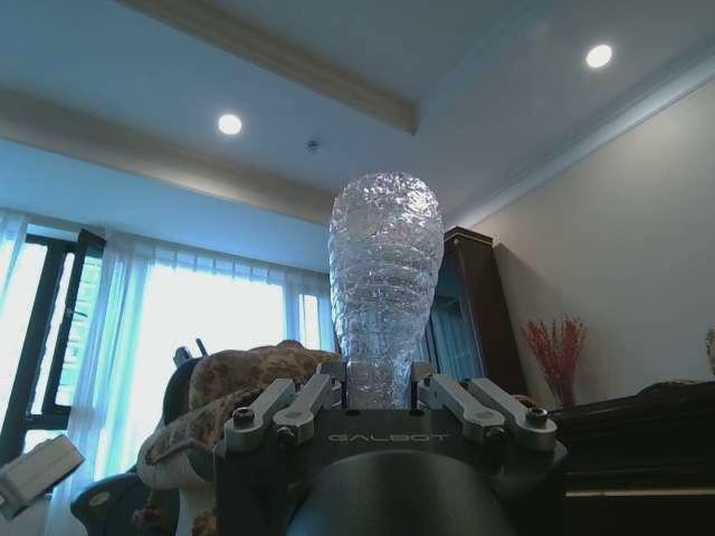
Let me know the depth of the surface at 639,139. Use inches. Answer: About 110in from the camera.
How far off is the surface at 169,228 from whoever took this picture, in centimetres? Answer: I'd estimate 358cm.
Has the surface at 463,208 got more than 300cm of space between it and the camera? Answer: Yes
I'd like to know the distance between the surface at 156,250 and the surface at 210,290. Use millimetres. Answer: approx 567mm
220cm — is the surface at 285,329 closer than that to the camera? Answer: No
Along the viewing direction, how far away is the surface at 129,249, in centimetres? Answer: The depth is 364cm.
